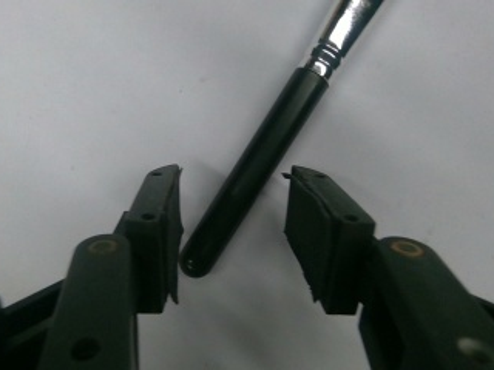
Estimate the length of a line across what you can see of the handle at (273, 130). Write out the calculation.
Real size ≈ 1.1 cm
Edge pixels: (262, 123), (292, 142)
Apparent size = √((292 − 262)² + (142 − 123)²) = 36 px
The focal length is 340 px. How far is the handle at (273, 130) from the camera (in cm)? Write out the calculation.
Depth = focal length × real size / apparent size = 340 × 1.1 / 36 = 10.4 cm
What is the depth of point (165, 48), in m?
0.114
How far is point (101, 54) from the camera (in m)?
0.115
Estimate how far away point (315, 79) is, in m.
0.103
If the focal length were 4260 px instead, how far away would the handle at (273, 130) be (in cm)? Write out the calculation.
Depth = focal length × real size / apparent size = 4260 × 1.1 / 36 = 130.2 cm
